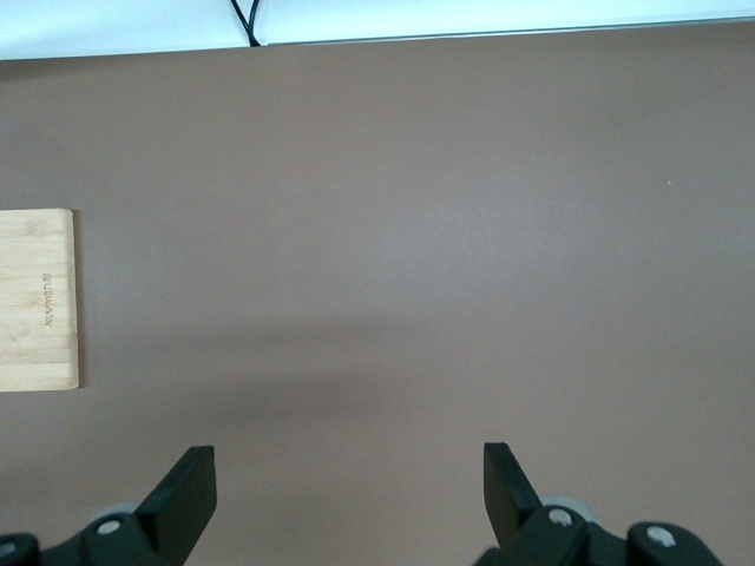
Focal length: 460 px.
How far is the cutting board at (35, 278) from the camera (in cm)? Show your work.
Actual span: about 23.5 cm
Endpoints: (34, 210), (39, 389)
Apparent span = sqrt((39 - 34)^2 + (389 - 210)^2) = 179 px
Distance = focal length * actual span / apparent span = 460 * 23.5 / 179 = 60.4 cm
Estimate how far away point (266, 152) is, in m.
0.598
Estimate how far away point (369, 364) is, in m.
0.600
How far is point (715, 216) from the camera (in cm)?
58.6
